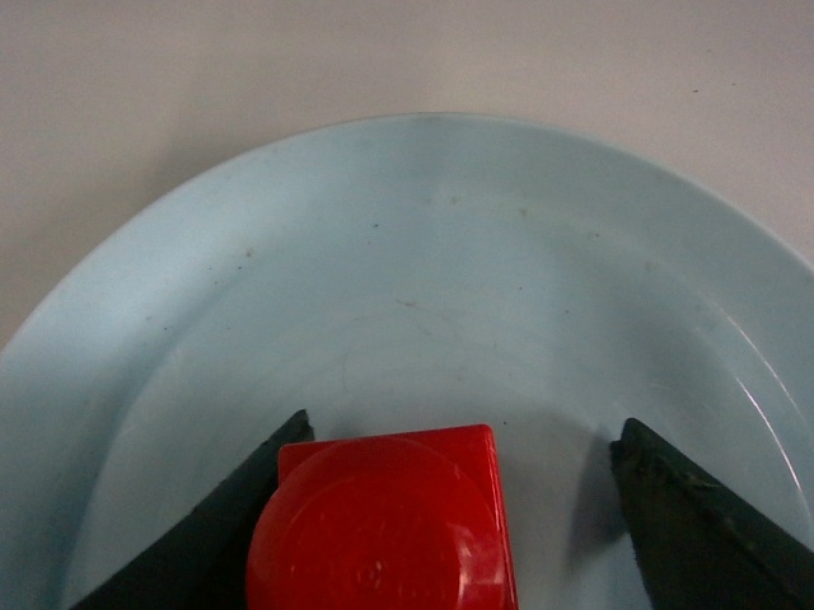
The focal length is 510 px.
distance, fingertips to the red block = 4.1 cm
